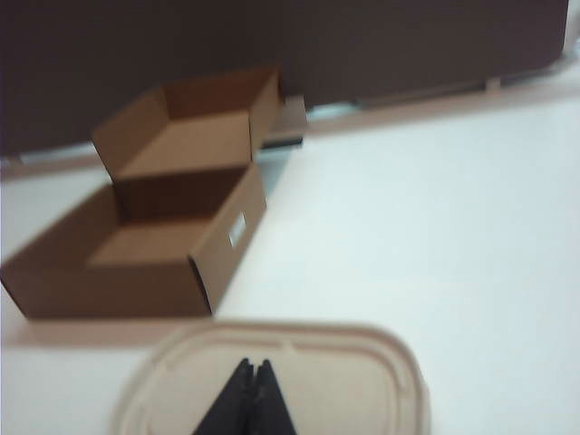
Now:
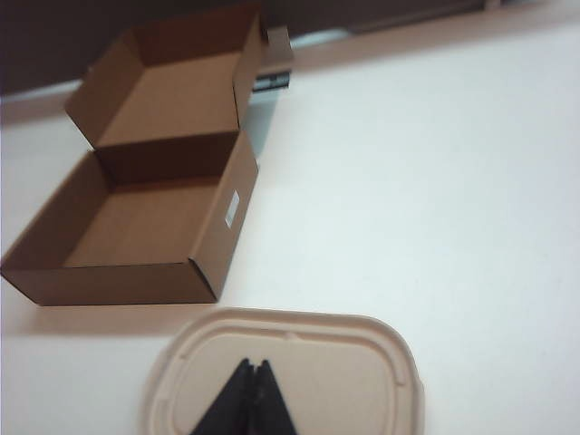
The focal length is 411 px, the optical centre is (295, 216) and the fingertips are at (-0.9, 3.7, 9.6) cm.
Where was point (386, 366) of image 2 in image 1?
[388, 374]
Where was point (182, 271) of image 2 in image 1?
[181, 273]
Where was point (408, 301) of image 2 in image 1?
[413, 317]
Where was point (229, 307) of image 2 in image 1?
[226, 317]
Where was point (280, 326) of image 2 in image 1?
[278, 336]
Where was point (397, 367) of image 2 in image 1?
[399, 374]
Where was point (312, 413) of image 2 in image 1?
[311, 417]
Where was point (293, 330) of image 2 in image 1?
[292, 340]
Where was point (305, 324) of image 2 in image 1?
[305, 335]
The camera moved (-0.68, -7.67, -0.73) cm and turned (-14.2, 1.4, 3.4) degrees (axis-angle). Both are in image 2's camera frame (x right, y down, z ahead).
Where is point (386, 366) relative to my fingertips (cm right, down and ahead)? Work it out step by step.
In image 1: (388, 374)
Lens distortion: small
Without the rotation = (388, 374) rotated by (14.2, -1.4, -3.4) degrees = (378, 260)
Parallax in y = 260 − 366 = -106 px
Pixels from centre = 260 − 216 = 44 px
Depth = (focal length × move down − pixels from centre × move ahead) / parallax = (411 × (-7.67) − 44 × (-0.73)) / (-106) = (-3152.37 − (-32.12)) / (-106) = -3120.25 / (-106) = 29.4 cm
Right of the camera = (x − centre x) × depth / focal length = (386 − 295) × 29.4 / 411 = 6.5 cm
Down from the camera = (y − centre y) × depth / focal length = (366 − 216) × 29.4 / 411 = 10.7 cm
From the fingertips = (right, down, depth) − fingertips = (6.5, 10.7, 29.4) − (-0.9, 3.7, 9.6) = (7.4, 7.0, 19.8) cm
Would the fingertips close on that exact spot? no
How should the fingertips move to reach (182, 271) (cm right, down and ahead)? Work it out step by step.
In image 1: (181, 273)
Lens distortion: small
Without the rotation = (181, 273) rotated by (14.2, -1.4, -3.4) degrees = (171, 178)
Parallax in y = 178 − 271 = -93 px
Pixels from centre = 178 − 216 = -38 px
Depth = (focal length × move down − pixels from centre × move ahead) / parallax = (411 × (-7.67) − (-38) × (-0.73)) / (-93) = (-3152.37 − 27.74) / (-93) = -3180.11 / (-93) = 34.2 cm
Right of the camera = (x − centre x) × depth / focal length = (182 − 295) × 34.2 / 411 = -9.4 cm
Down from the camera = (y − centre y) × depth / focal length = (271 − 216) × 34.2 / 411 = 4.6 cm
From the fingertips = (right, down, depth) − fingertips = (-9.4, 4.6, 34.2) − (-0.9, 3.7, 9.6) = (-8.5, 0.9, 24.6) cm
Would the fingertips close on that exact spot? no
